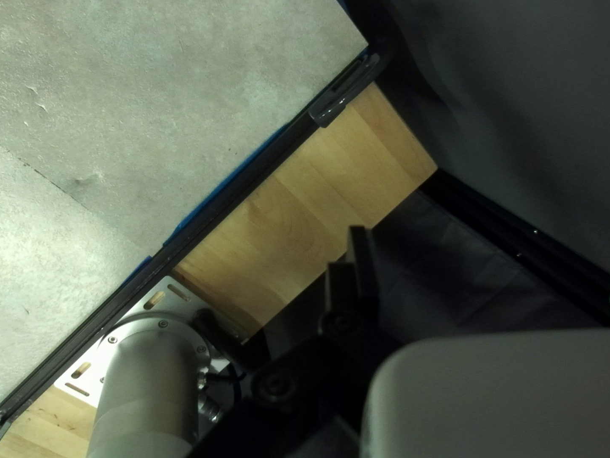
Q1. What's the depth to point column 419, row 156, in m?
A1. 0.501m.

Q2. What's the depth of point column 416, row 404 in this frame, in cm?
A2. 7.1cm.

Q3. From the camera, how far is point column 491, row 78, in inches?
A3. 17.5in.

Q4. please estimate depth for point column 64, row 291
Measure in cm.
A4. 46.9cm.

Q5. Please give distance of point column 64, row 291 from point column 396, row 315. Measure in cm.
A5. 46.0cm.

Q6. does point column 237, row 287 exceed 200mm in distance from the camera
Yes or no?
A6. Yes.

